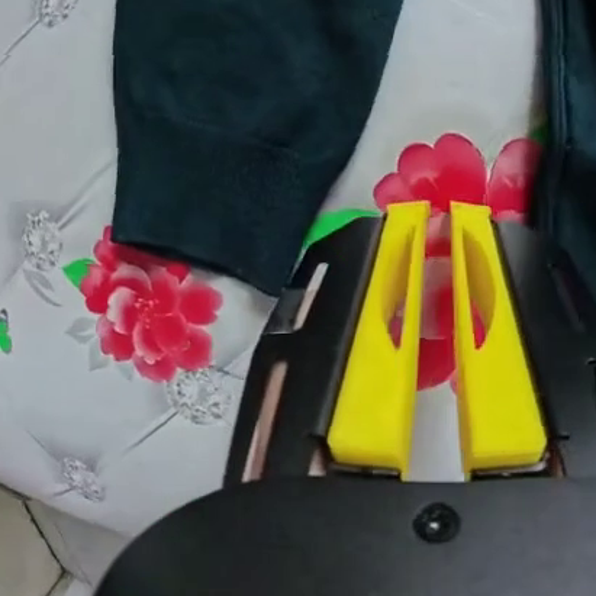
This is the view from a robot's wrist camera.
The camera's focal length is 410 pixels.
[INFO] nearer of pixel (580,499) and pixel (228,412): Pixel (580,499)
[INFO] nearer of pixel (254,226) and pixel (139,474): Pixel (254,226)
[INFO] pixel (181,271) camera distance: 207 mm
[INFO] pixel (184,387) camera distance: 218 mm
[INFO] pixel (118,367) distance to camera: 226 mm
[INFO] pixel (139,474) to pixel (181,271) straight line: 128 mm
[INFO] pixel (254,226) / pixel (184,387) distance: 93 mm
